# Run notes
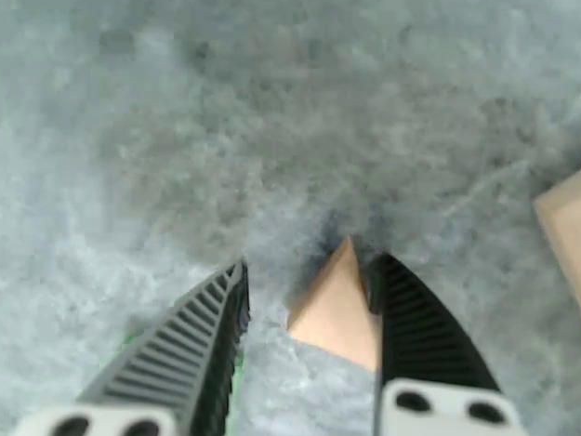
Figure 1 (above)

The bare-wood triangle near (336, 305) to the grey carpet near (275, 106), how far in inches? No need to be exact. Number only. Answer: 2
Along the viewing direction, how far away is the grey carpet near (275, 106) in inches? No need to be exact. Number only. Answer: 4
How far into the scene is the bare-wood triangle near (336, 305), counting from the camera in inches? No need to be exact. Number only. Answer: 5
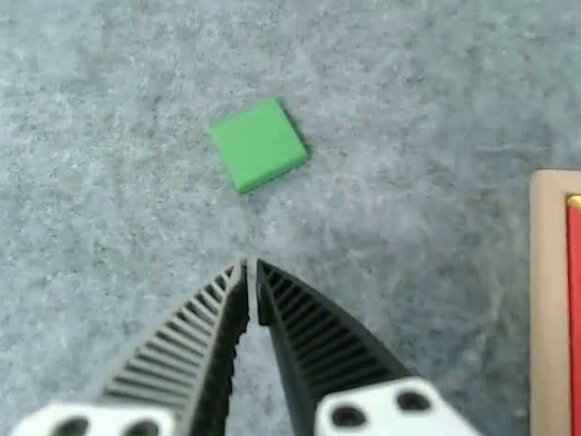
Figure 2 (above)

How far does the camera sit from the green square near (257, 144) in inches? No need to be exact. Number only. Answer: 8
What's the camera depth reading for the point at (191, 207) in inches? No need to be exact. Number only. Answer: 8
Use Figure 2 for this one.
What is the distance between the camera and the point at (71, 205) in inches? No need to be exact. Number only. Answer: 8
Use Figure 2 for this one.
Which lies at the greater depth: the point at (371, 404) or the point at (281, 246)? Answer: point at (281, 246)
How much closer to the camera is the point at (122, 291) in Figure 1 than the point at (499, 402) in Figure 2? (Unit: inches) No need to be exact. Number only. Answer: 1
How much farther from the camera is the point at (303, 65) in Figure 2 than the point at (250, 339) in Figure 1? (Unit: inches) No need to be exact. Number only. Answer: 3
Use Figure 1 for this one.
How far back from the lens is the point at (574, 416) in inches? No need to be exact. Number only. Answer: 6
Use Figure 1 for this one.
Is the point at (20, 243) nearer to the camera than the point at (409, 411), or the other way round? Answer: point at (409, 411)
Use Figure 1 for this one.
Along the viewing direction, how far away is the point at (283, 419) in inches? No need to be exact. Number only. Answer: 6
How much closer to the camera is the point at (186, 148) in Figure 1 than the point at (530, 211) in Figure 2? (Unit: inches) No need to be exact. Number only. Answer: 3
